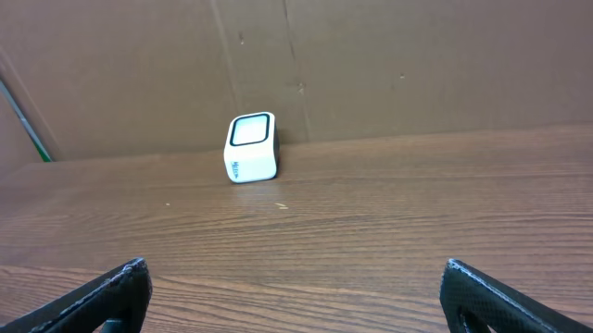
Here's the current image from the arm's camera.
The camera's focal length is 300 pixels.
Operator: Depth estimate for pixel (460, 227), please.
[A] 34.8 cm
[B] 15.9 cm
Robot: A
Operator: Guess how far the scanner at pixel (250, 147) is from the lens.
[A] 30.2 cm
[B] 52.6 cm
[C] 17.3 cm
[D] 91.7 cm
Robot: B
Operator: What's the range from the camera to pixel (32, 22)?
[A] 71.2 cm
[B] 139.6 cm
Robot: A
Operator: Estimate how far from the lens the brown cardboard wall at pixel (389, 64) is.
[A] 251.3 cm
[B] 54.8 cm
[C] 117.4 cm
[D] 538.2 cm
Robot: B
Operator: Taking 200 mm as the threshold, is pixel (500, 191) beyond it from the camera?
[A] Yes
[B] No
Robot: A
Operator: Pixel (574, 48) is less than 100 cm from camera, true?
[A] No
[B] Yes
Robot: B
